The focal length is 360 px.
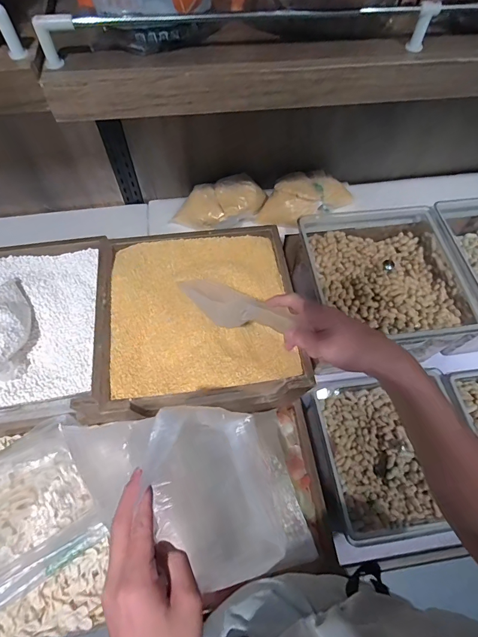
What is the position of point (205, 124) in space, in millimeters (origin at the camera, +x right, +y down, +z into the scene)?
(-66, -377, 696)

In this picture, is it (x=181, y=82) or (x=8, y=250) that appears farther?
(x=8, y=250)

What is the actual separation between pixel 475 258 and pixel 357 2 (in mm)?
673

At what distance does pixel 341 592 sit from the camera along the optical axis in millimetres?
475

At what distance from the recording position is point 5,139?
65.9 cm

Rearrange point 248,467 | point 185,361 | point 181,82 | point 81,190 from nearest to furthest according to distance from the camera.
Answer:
point 181,82, point 248,467, point 185,361, point 81,190

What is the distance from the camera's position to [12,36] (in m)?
0.345

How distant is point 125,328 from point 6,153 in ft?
1.372

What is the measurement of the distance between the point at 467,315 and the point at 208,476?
0.602 m

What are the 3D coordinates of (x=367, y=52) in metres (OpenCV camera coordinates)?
(0.154, -0.320, 0.431)

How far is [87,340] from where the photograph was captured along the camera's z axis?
2.132ft

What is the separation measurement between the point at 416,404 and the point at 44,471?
2.057 ft

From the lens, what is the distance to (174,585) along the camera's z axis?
0.295m

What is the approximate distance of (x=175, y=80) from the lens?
0.373 metres

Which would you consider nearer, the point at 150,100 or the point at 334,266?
the point at 150,100

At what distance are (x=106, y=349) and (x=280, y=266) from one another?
1.160 ft

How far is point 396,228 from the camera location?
84.5 cm

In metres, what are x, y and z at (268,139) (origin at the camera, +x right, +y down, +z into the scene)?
(0.060, -0.372, 0.745)

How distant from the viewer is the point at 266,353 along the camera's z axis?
0.617 meters

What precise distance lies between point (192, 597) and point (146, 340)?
398 mm

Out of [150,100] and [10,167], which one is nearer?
[150,100]

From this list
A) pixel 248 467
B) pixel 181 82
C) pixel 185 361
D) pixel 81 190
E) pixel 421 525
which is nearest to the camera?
pixel 181 82

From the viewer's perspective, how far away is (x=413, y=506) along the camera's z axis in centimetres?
70.2
